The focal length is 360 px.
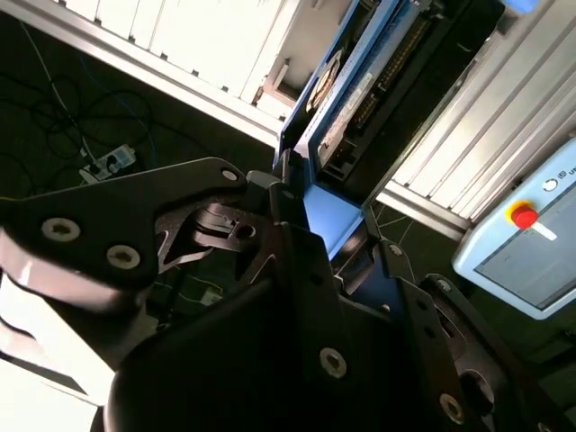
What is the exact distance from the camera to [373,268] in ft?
0.391

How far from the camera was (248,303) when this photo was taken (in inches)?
3.10

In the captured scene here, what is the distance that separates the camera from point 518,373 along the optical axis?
0.095 metres

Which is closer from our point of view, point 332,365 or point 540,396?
point 332,365

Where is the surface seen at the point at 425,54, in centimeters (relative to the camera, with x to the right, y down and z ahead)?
(4.5, -5.3, 11.6)

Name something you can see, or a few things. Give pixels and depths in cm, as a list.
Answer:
- disk (346, 99): 13.8 cm

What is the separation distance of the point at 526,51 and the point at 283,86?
11.46 inches

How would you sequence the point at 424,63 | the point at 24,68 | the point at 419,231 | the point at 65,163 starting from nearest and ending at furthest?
the point at 424,63 → the point at 24,68 → the point at 65,163 → the point at 419,231

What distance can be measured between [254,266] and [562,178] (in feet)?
1.691

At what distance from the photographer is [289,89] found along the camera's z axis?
421 mm

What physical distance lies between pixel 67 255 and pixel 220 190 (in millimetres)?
48

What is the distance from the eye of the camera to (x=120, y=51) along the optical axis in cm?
42.0

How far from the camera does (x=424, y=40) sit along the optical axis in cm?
11.5

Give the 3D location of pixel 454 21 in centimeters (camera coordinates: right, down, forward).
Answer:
(5.2, -6.1, 11.0)

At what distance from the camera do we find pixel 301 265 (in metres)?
0.086

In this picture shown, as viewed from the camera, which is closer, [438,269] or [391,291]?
[391,291]

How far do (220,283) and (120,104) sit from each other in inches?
34.04

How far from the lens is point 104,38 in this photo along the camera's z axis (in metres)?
0.411
